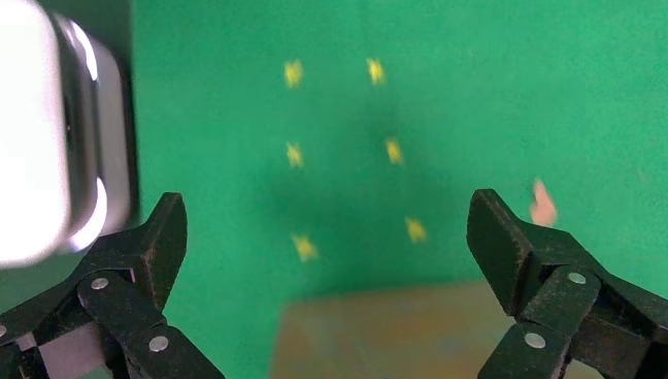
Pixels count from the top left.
Check whether the distance from the camera to pixel (547, 115) exceeds 20 centimetres. (yes/no)

Yes

Where along the depth axis is pixel (650, 132), counting from the camera? Tell me briefly.

Estimated at 35.7 centimetres.

Looking at this photo, what's the depth of pixel (223, 50)? Answer in a sentence.

That's 36.2 centimetres.

Is pixel (479, 13) more than 30 centimetres from where the picture was taken? (yes/no)

Yes

How far into the scene is pixel (356, 102), counting from the camera? Answer in a sentence.

Pixel (356, 102) sits about 36.2 centimetres away.

How far does pixel (356, 102) sit from pixel (263, 222)? Tell me briefly.

Best guess: 12.3 centimetres.

How far away does pixel (263, 222) sit from the point where this was shot? Answer in a sentence.

It's 36.8 centimetres away.

distance camera pixel (365, 71)
Tell me briefly.

36.1 centimetres from the camera.

